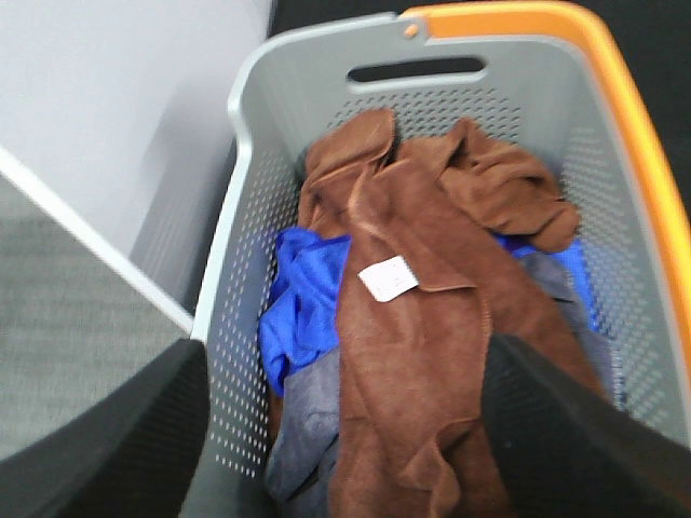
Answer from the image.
> how far left-right is the blue cloth at (302, 291) relative to the hand
left: 1.1 inches
> By how much, and which way, is the small white tag off to the side of the gripper?
right: 1.3 inches
> What left-right shift would put the TCP in line with the grey cloth at (308, 432)?
left: 0.8 inches
> In this picture, the towel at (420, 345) is left of the gripper or right?
right
